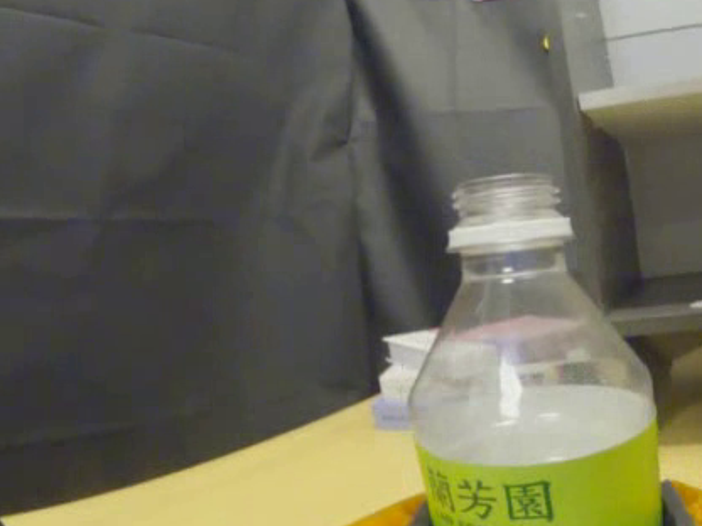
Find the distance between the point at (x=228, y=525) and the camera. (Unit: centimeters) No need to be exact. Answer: It's about 38 centimeters away.
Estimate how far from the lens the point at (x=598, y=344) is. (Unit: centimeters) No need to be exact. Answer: About 11 centimeters from the camera.
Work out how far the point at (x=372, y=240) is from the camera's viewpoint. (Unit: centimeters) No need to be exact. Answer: It's roughly 118 centimeters from the lens.
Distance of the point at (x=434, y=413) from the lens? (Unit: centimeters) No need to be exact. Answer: About 12 centimeters.
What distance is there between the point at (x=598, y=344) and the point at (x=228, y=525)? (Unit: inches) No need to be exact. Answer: My estimate is 15 inches.
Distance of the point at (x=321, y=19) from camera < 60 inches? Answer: Yes
